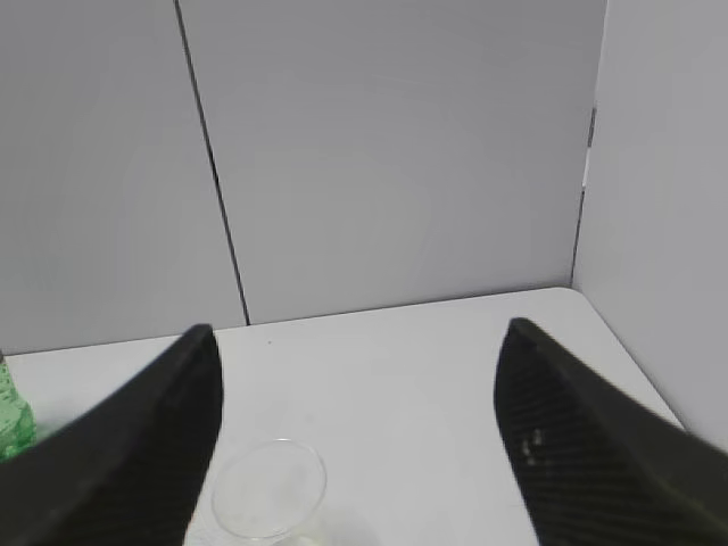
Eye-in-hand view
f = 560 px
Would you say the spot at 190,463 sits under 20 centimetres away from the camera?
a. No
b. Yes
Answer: b. Yes
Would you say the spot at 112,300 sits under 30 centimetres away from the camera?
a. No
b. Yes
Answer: a. No
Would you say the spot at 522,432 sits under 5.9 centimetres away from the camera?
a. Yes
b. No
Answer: b. No
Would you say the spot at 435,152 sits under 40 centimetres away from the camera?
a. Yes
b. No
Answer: b. No
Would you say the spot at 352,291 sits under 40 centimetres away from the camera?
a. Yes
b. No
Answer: b. No
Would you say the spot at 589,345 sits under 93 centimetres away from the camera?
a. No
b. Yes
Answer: b. Yes
